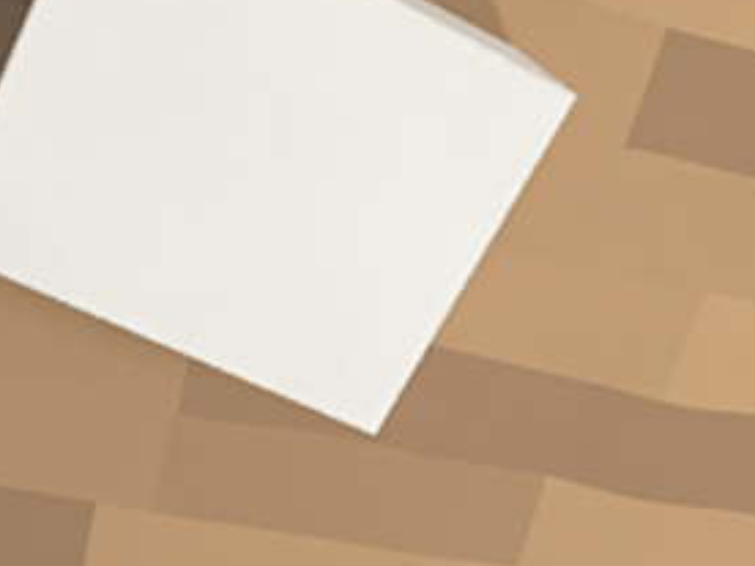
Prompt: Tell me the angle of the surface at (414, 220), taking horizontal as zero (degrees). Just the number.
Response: 0

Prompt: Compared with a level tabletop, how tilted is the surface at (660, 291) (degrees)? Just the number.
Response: 0

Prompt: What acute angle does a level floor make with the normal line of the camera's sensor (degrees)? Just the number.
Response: 67

